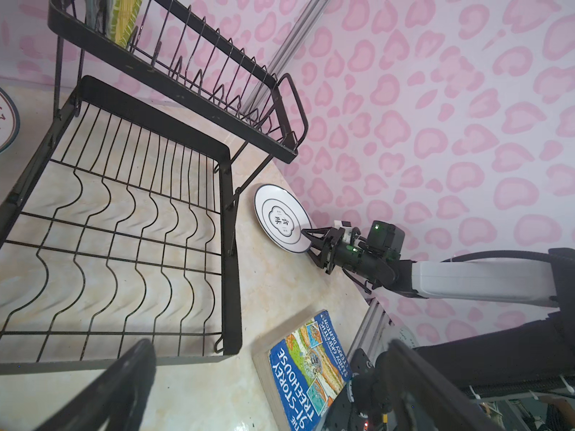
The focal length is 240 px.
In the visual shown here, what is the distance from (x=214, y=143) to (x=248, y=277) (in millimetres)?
285

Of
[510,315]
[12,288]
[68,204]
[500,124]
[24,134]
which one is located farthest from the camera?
[510,315]

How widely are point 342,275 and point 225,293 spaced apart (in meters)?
0.419

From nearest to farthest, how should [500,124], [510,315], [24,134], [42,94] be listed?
[24,134] → [42,94] → [500,124] → [510,315]

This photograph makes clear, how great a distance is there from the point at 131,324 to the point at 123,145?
0.302 m

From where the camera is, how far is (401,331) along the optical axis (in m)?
0.723

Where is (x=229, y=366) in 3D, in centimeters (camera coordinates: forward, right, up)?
(36.9, -9.1, -22.0)

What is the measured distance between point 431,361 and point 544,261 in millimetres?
199

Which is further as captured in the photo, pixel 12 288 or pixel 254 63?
pixel 254 63

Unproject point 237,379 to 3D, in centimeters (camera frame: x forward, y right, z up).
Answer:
(36.6, -7.8, -23.7)

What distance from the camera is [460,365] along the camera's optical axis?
368 mm

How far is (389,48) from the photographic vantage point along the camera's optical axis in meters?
0.634

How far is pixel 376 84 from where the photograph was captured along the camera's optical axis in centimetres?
66.4

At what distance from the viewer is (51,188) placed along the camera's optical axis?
31.4cm

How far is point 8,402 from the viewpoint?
0.207 meters

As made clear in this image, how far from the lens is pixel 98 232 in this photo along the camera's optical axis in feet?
1.060

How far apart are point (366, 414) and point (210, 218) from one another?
458 mm

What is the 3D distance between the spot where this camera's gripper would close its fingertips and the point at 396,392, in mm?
49

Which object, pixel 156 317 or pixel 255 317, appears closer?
pixel 156 317

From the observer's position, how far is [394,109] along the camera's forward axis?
2.159 ft

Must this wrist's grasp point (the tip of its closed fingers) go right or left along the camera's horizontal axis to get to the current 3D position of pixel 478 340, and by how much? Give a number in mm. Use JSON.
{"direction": "right", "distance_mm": 278}

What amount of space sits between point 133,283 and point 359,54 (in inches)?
28.67

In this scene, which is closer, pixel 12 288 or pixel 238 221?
pixel 12 288

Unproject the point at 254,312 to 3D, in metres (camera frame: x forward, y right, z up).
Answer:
(0.449, -0.064, -0.170)

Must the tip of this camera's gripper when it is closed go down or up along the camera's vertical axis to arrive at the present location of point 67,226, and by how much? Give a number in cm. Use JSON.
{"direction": "up", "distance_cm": 3.7}

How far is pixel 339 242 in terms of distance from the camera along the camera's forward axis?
1.912ft

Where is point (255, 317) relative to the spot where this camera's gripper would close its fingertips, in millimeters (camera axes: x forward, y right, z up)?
(350, -53, -126)
